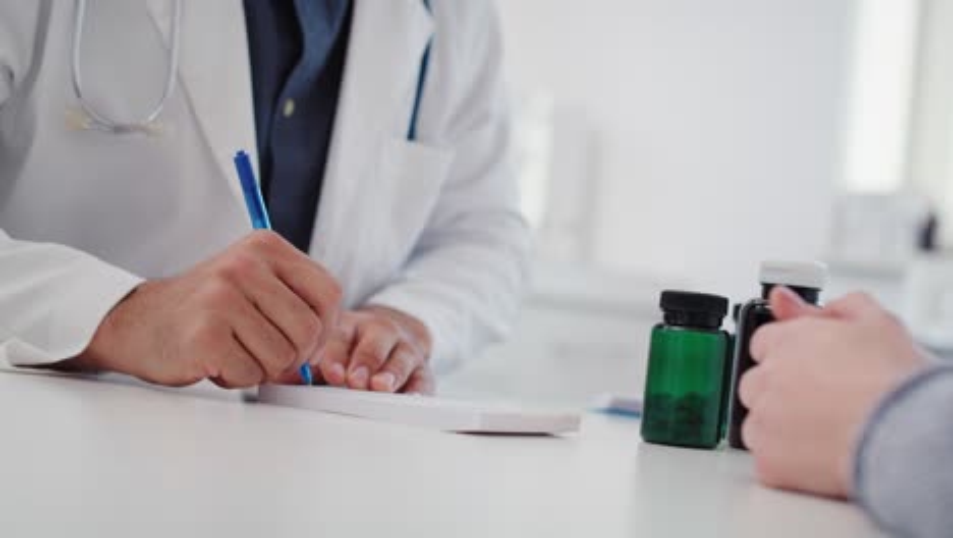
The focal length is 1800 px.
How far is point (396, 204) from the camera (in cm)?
142.0
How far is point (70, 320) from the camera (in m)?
1.064
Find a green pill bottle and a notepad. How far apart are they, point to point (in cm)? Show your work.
Green pill bottle: at (687, 371), depth ≈ 101.6 cm
Notepad: at (418, 410), depth ≈ 99.9 cm
Offset in the image plane ≈ 15.3 cm
Depth offset = 101.6 - 99.9 = 1.7 cm
Straight-line distance = √(offset in the image plane² + depth offset²) = √(15.3² + 1.7²) = 15.4 cm
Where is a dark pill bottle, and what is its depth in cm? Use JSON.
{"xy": [760, 316], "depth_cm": 106.3}
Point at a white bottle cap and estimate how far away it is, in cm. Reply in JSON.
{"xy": [795, 274], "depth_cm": 103.6}
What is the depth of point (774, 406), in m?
0.845
